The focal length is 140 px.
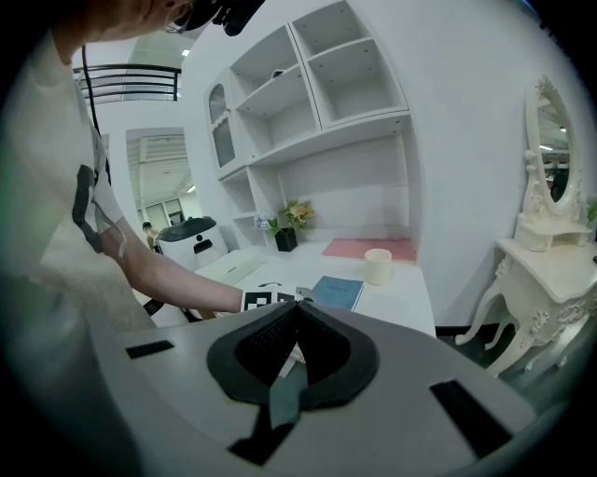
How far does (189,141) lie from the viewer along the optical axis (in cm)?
127.6

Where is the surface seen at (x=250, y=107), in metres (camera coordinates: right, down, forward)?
(-0.253, -0.661, 0.565)

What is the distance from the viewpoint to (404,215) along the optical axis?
0.572 metres

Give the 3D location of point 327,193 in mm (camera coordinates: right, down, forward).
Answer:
(155, -220, 732)

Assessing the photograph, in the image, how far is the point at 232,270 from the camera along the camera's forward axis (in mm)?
573

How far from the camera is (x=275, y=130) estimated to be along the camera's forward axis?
0.733 m

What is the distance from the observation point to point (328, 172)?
2.269 ft

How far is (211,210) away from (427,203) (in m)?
1.775

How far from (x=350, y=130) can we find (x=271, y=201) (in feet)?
1.743

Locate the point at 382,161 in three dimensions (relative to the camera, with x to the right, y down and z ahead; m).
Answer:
(0.382, -0.331, 0.545)

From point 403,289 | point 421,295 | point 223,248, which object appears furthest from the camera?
point 223,248

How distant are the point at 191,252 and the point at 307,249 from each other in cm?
89.4

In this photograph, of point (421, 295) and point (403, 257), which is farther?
point (403, 257)

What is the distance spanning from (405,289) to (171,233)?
4.653ft

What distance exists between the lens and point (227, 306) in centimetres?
23.5

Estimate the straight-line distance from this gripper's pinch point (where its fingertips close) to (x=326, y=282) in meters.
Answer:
0.384

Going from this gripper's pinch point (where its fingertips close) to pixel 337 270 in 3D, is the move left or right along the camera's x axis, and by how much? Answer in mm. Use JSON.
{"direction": "right", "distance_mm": 153}

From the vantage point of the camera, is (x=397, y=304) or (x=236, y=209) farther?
(x=236, y=209)

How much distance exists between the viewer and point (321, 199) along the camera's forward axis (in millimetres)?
762

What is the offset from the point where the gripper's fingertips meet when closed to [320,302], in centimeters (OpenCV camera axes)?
(6.9, 14.4, 27.3)

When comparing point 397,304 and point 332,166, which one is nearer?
point 397,304

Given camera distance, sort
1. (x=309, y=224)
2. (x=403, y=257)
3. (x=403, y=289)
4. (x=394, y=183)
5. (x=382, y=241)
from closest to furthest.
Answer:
(x=403, y=289), (x=403, y=257), (x=394, y=183), (x=382, y=241), (x=309, y=224)

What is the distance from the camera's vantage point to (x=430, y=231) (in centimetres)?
35.1

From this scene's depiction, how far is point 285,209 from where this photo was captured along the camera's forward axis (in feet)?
2.913

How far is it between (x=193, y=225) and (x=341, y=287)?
3.769ft

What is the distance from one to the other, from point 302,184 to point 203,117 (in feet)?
4.407

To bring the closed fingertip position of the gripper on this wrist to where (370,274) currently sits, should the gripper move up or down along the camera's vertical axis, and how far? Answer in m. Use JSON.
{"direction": "down", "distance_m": 0.073}
